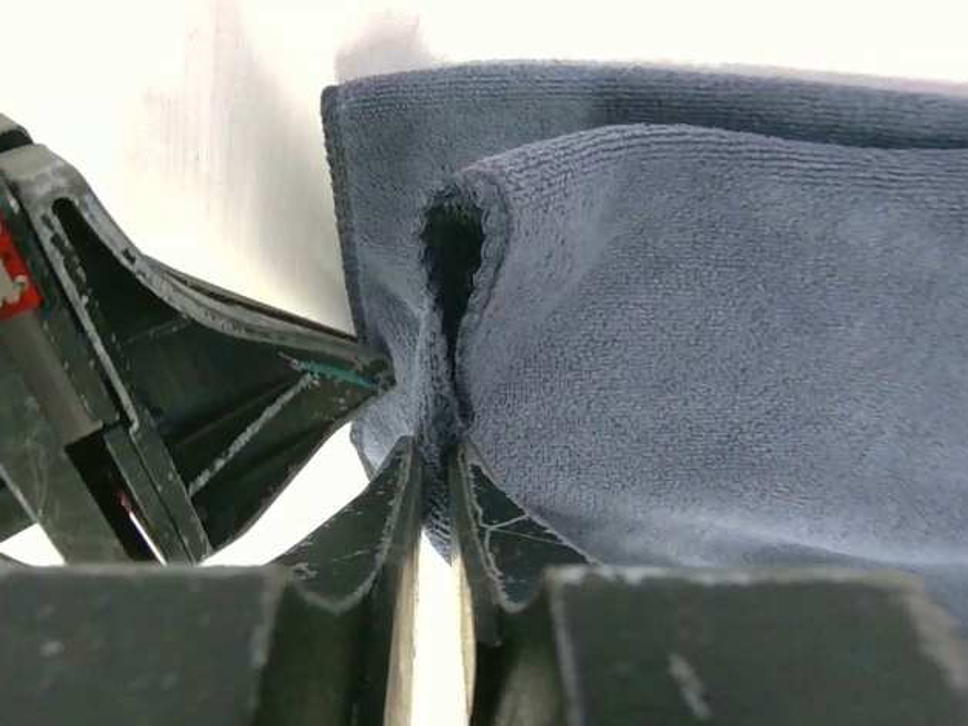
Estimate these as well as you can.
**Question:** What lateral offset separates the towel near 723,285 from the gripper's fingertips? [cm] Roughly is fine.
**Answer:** right: 7 cm

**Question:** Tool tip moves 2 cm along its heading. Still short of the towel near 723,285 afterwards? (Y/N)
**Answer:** Y

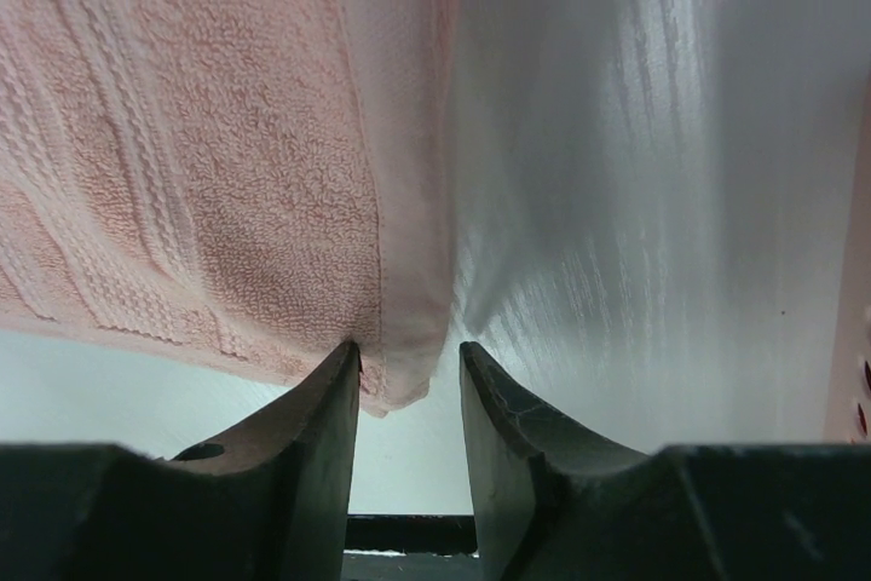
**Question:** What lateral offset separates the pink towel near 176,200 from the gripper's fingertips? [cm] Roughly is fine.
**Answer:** left: 6 cm

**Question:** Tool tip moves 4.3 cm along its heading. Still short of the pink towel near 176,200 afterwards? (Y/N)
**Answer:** N

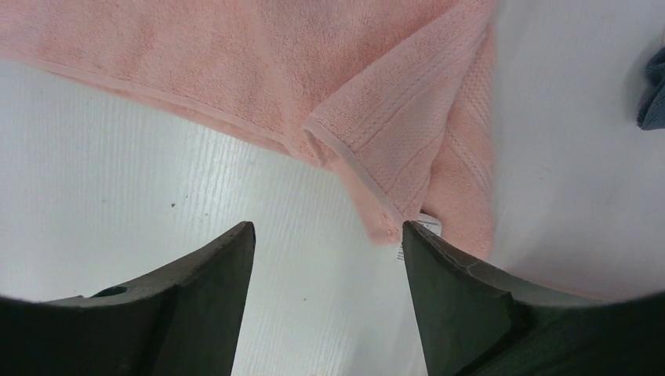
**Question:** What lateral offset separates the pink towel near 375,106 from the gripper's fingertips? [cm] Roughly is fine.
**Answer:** right: 3 cm

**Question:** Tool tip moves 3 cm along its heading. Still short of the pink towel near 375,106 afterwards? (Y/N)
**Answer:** Y

